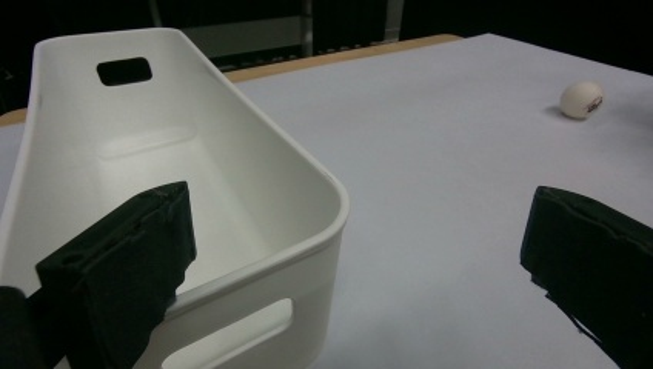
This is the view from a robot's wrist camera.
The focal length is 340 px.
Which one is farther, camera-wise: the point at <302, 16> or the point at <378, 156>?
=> the point at <302, 16>
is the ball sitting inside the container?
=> no, the ball is out on the table, not in the container.
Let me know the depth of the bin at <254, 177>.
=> roughly 7.8in
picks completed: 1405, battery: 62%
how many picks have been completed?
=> 1405 picks have been completed.
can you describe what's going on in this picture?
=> a gripper with two dark jaws is held over a table with a pale covering. an open plastic container with cut-out handles sits on the left, and a small round ball with a dark mark rests toward the far right. the background behind the table is mostly dark.
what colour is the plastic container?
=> it's white.
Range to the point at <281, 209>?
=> roughly 6.8in
